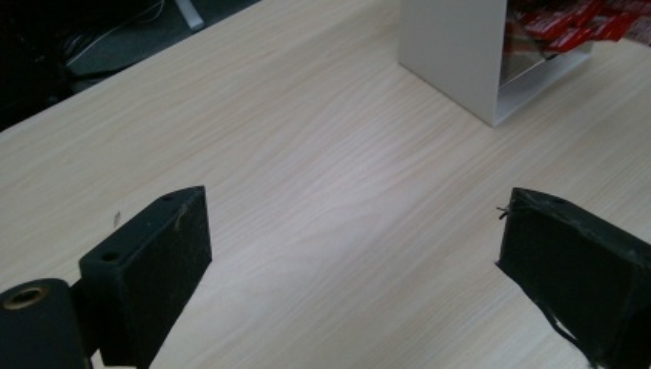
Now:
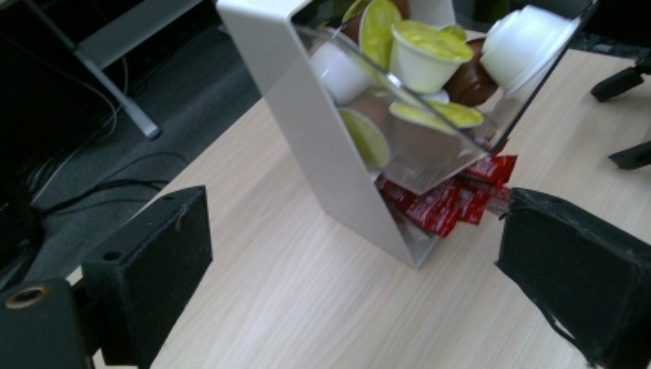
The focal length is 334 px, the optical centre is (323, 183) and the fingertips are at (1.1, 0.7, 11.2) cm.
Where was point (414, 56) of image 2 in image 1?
out of view
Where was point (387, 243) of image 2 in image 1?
[467, 97]
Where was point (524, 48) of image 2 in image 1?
out of view
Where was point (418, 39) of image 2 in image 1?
out of view
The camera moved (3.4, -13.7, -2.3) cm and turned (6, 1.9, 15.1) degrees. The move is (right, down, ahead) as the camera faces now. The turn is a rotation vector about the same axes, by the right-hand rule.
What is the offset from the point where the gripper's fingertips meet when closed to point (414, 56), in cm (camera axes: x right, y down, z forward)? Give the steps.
Match in image 1: out of view, so can't triangulate
Depth by eye: about 19.6 cm
Right of the camera: about 5.4 cm
Down from the camera: about -7.6 cm
From the fingertips = (right, down, depth) - fingertips = (5.4, -7.6, 19.6) - (1.1, 0.7, 11.2) = (4.3, -8.3, 8.4) cm
Between the fingers? no
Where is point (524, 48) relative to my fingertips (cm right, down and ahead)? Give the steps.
Match in image 1: out of view, so can't triangulate
Depth by eye: about 18.5 cm
Right of the camera = (x - centre x) * depth / focal length = (524 - 323) * 18.5 / 334 = 11.1 cm
Down from the camera = (y - centre y) * depth / focal length = (48 - 183) * 18.5 / 334 = -7.5 cm
From the fingertips = (right, down, depth) - fingertips = (11.1, -7.5, 18.5) - (1.1, 0.7, 11.2) = (10.0, -8.2, 7.3) cm
Between the fingers? no
